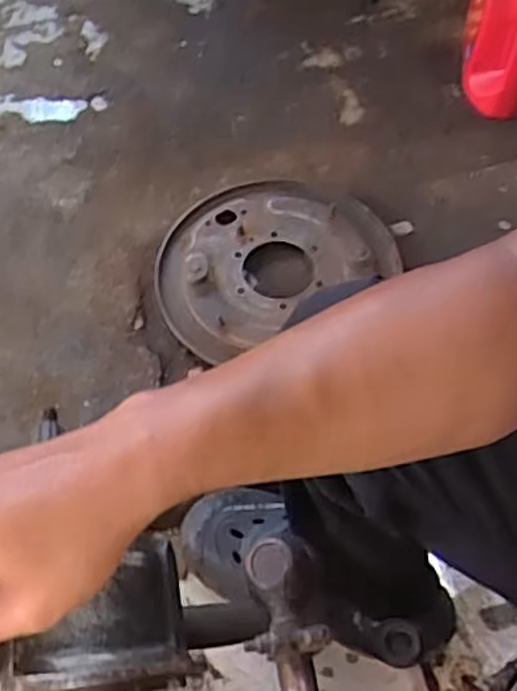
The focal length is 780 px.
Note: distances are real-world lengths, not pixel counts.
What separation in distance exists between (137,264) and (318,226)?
0.233 meters

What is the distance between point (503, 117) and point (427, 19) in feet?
0.644

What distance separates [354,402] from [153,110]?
0.860 meters

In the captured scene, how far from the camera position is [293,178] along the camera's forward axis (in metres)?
1.013

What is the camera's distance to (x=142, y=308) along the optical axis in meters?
0.953

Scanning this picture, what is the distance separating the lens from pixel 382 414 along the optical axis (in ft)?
1.155

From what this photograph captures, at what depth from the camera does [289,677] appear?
0.446 metres

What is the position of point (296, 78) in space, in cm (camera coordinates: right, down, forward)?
(5.2, -37.0, 109.0)

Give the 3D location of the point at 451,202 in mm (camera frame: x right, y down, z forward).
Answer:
(240, -178, 978)

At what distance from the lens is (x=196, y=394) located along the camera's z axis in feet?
1.109

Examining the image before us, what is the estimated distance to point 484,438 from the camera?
375 millimetres

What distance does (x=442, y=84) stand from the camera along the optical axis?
105.9 cm

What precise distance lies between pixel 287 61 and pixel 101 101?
27.2 centimetres

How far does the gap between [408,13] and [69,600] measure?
1.022 metres

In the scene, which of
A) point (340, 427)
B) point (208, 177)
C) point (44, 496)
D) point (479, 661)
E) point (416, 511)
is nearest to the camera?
point (44, 496)

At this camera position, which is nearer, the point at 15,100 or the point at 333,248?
the point at 333,248

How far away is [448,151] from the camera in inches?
39.87

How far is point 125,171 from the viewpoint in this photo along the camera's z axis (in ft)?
3.441

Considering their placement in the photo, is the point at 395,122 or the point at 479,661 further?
the point at 395,122

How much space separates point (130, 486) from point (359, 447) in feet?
0.355

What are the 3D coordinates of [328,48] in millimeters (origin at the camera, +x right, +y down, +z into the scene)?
(98, -417, 1107)

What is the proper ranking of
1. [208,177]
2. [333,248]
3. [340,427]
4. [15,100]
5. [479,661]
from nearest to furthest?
[340,427]
[479,661]
[333,248]
[208,177]
[15,100]

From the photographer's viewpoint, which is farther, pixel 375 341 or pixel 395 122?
pixel 395 122
